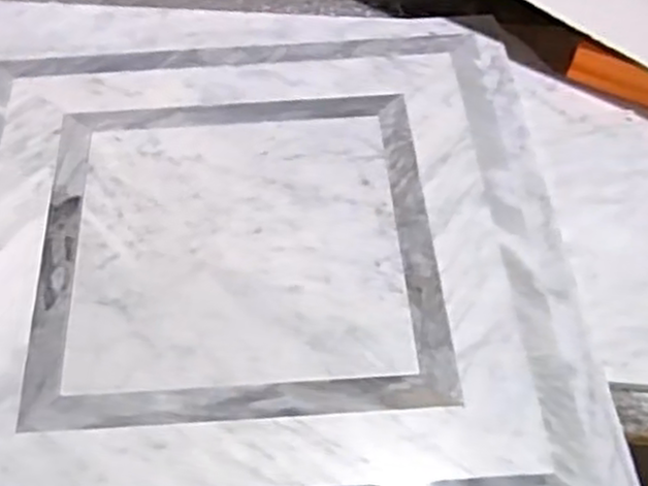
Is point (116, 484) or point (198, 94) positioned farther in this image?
point (198, 94)

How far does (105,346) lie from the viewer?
0.445 m

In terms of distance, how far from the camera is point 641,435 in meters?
0.452

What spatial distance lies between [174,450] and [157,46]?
32.8 centimetres

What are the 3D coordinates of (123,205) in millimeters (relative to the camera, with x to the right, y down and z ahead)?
(-131, -24, 509)

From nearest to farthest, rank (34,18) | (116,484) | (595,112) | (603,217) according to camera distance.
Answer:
1. (116,484)
2. (603,217)
3. (595,112)
4. (34,18)

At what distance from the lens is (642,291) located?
49.0cm

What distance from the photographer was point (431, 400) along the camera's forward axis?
0.431 metres

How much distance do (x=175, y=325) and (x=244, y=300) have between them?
0.043 meters

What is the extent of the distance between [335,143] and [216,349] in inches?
6.84

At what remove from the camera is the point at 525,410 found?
1.409 feet

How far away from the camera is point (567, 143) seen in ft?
1.849

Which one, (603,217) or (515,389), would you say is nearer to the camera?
(515,389)

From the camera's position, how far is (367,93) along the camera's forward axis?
577mm

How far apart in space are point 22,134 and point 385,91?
259 mm

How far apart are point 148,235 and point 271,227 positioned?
3.07 inches

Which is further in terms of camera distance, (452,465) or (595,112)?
(595,112)

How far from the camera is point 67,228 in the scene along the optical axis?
49.8 centimetres

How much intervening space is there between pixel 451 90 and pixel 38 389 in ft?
1.143

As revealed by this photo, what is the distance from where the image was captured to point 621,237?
20.22 inches

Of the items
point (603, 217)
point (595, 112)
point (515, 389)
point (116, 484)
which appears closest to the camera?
point (116, 484)

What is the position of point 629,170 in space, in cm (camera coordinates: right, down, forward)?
(20.6, -4.8, 54.7)

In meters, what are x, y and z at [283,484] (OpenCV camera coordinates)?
(-0.021, 0.124, 0.401)
